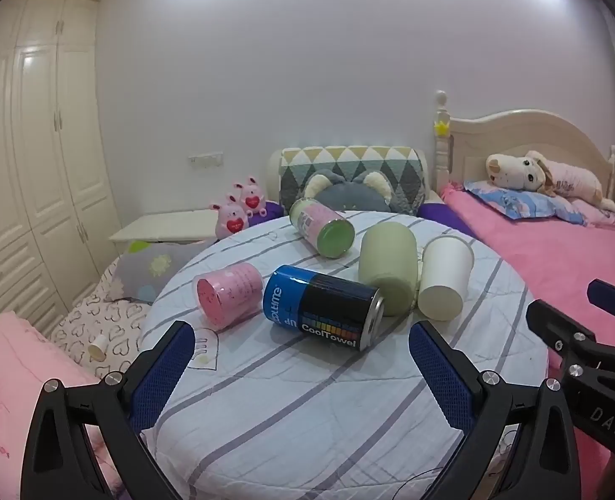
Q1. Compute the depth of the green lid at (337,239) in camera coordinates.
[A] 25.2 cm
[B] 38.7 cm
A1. B

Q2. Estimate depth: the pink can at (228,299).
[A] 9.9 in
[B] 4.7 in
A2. A

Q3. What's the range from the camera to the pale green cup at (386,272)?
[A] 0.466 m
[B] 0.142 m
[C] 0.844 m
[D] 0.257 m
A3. D

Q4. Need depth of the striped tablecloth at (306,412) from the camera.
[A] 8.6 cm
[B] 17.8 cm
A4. B

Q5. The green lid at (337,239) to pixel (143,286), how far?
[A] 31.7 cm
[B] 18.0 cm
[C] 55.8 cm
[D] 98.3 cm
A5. D

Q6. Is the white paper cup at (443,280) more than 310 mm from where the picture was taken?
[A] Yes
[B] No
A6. B

